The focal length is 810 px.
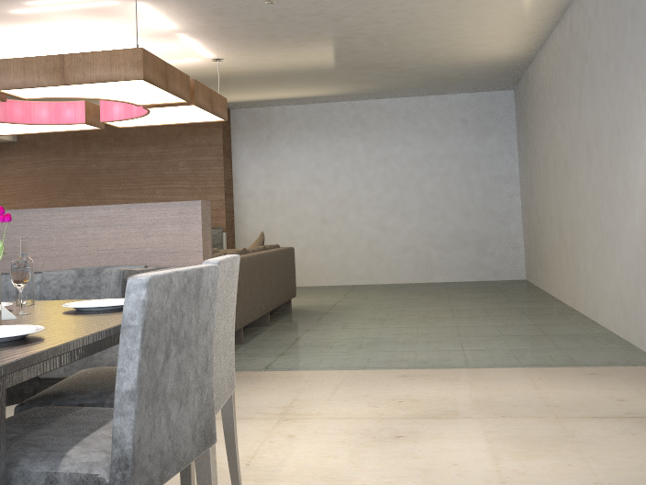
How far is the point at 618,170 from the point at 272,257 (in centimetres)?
292

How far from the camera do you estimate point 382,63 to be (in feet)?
27.9

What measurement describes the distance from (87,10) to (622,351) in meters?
4.34

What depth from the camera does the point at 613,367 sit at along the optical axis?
450cm

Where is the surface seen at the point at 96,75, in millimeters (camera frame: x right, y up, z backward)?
(-1591, 1167, -5562)

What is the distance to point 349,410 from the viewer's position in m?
3.73

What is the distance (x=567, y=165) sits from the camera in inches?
281

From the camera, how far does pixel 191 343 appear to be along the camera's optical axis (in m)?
1.60

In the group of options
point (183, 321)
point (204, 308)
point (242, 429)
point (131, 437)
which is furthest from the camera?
point (242, 429)

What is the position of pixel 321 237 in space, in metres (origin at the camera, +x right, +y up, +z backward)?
(-0.02, 0.07, -11.13)

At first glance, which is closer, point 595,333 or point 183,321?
point 183,321

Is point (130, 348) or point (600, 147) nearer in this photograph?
point (130, 348)

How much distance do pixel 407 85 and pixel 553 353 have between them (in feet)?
18.4

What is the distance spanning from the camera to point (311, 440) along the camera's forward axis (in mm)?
3237

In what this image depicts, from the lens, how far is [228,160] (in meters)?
11.1

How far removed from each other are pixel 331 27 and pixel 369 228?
15.1ft

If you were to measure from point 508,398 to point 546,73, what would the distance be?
16.0 ft

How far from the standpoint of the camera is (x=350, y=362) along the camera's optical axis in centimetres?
498

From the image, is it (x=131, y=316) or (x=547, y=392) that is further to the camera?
(x=547, y=392)

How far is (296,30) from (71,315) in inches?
206

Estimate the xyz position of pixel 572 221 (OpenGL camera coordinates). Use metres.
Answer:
(2.14, 0.19, -7.10)

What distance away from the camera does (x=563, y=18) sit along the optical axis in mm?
6786

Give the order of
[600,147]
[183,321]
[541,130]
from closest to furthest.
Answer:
[183,321]
[600,147]
[541,130]
